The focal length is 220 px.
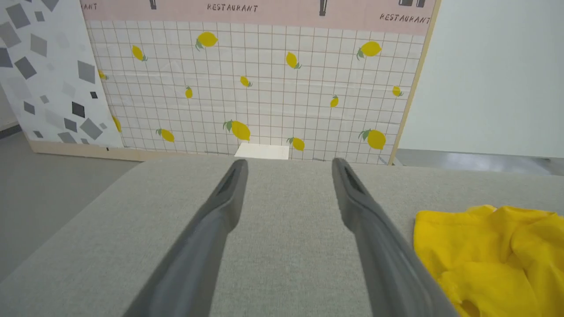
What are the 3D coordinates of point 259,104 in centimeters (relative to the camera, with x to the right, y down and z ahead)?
(-9.0, -19.0, 88.1)

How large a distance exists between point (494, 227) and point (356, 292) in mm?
171

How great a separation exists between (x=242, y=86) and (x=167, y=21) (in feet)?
1.110

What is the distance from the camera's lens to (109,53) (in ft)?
2.662

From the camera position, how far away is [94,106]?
0.924 m

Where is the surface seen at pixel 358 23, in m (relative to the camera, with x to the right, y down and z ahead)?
(0.264, -0.433, 0.728)

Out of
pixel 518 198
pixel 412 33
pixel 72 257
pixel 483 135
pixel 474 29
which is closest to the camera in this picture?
pixel 72 257

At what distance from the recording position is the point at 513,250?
0.654 ft

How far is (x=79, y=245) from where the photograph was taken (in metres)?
0.254

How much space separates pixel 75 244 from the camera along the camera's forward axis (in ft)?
0.837

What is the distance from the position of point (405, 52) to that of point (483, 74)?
0.495m

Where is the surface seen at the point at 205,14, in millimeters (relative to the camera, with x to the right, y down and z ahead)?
(-264, -470, 736)

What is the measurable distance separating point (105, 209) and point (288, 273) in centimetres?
28.4

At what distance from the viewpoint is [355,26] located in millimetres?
732

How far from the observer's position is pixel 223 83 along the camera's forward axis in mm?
851

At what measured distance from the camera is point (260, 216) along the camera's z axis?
0.983 ft

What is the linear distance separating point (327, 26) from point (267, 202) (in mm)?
675

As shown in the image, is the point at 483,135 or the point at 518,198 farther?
the point at 483,135

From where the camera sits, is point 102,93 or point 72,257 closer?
point 72,257

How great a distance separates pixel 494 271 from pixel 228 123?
0.886 metres

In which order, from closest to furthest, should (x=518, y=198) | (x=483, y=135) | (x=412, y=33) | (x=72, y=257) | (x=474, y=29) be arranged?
1. (x=72, y=257)
2. (x=518, y=198)
3. (x=412, y=33)
4. (x=474, y=29)
5. (x=483, y=135)

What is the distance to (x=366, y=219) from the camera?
0.089 metres
